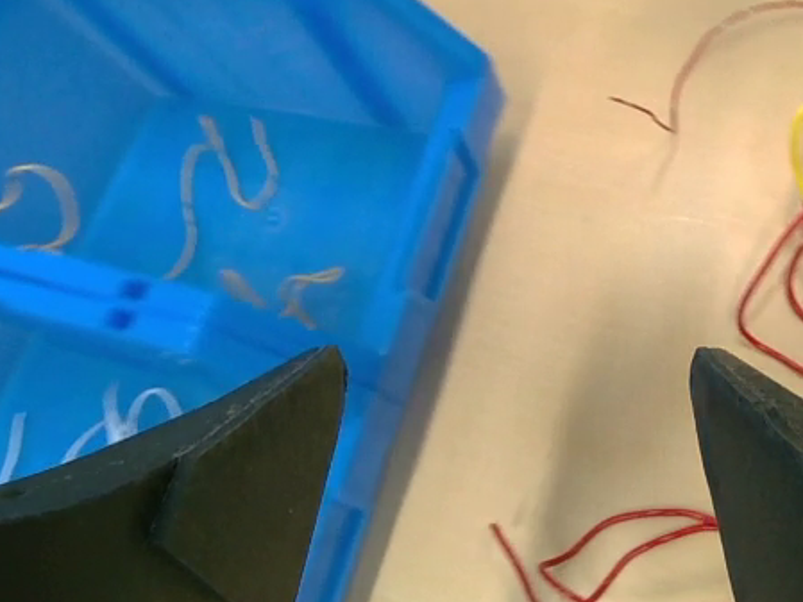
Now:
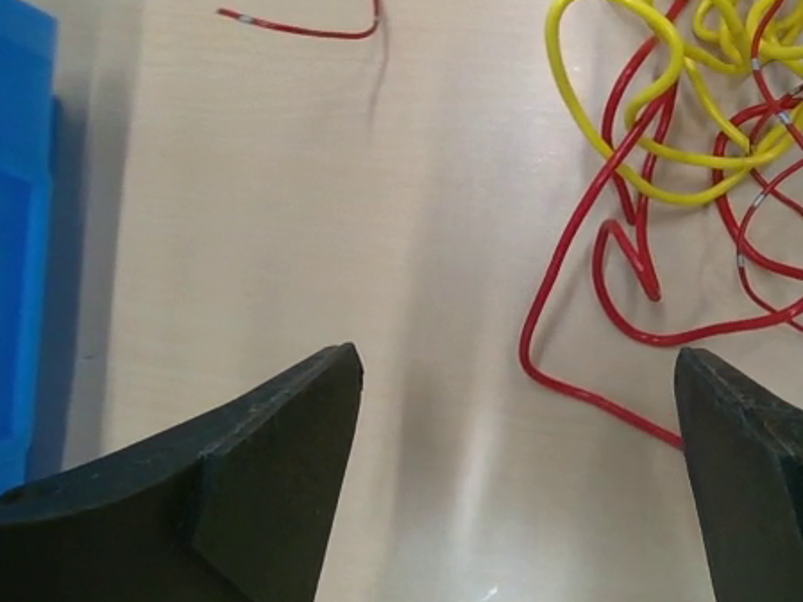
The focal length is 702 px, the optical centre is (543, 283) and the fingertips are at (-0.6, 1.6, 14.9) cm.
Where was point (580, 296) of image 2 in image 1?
[778, 290]
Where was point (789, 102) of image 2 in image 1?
out of view
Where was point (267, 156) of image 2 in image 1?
[593, 189]
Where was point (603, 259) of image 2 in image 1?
[794, 271]
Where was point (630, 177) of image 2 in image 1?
out of view
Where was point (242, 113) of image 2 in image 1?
[584, 164]
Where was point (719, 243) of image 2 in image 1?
out of view
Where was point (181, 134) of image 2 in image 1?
[545, 171]
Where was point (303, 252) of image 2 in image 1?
[603, 247]
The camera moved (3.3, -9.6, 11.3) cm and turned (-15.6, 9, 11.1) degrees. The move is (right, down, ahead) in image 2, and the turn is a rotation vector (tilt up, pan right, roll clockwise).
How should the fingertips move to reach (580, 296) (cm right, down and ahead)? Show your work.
Match in image 1: (778, 290)
Lens distortion: small
Without the rotation = (778, 290) rotated by (15.6, -9, -11.1) degrees = (646, 63)
Disparity in y = 63 − 296 = -233 px
Pixels from centre = 63 − 283 = -220 px
Depth = (focal length × move down − pixels from centre × move ahead) / disparity = (702 × (-9.6) − (-220) × 11.3) / (-233) = (-6739.2 − (-2486)) / (-233) = -4253.2 / (-233) = 18.3 cm
Right of the camera = (x − centre x) × depth / focal length = (580 − 543) × 18.3 / 702 = 1.0 cm
Down from the camera = (y − centre y) × depth / focal length = (296 − 283) × 18.3 / 702 = 0.3 cm
Offset = (right, down, depth) − fingertips = (1.0, 0.3, 18.3) − (-0.6, 1.6, 14.9) = (1.6, -1.3, 3.4) cm
Between the fingers? no
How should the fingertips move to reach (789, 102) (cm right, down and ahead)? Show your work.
Match in image 1: out of view, so can't triangulate
Depth ≈ 17.3 cm
Right of the camera = (x − centre x) × depth / focal length = (789 − 543) × 17.3 / 702 = 6.1 cm
Down from the camera = (y − centre y) × depth / focal length = (102 − 283) × 17.3 / 702 = -4.5 cm
Offset = (right, down, depth) − fingertips = (6.1, -4.5, 17.3) − (-0.6, 1.6, 14.9) = (6.7, -6.1, 2.4) cm
Between the fingers? no
